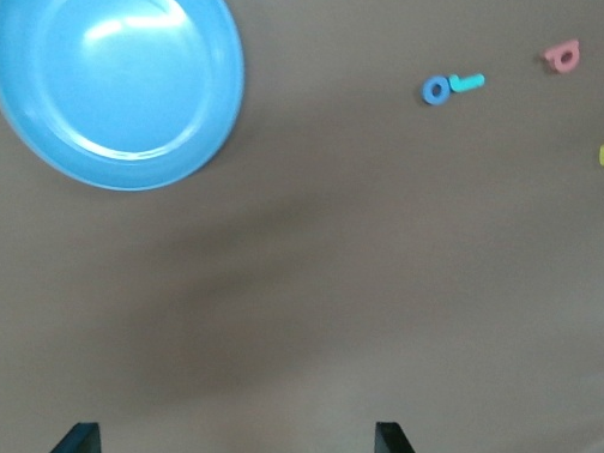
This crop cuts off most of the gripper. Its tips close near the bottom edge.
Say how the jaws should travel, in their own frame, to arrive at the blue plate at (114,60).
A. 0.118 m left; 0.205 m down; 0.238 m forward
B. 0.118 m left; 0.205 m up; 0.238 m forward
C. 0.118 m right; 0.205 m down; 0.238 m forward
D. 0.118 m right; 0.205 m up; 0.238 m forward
B
